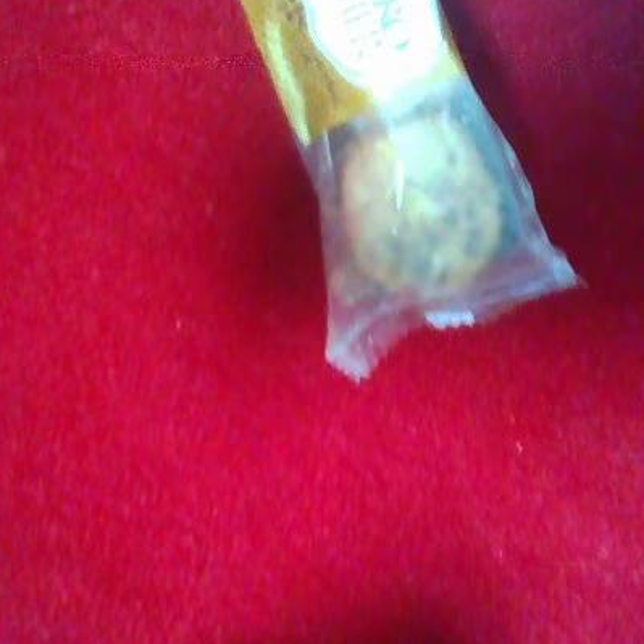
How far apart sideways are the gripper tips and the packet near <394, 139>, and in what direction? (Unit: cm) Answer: 0.9 centimetres to the right
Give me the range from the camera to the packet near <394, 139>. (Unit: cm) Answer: around 18.4 centimetres
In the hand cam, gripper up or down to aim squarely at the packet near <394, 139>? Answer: up
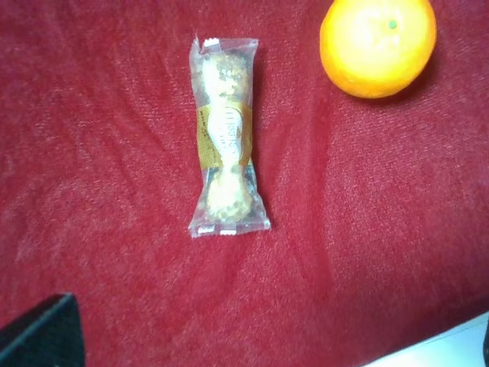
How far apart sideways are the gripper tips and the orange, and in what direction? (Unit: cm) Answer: 6.5 centimetres to the right
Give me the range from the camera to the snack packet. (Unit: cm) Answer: around 32.8 centimetres
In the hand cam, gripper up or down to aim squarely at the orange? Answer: up
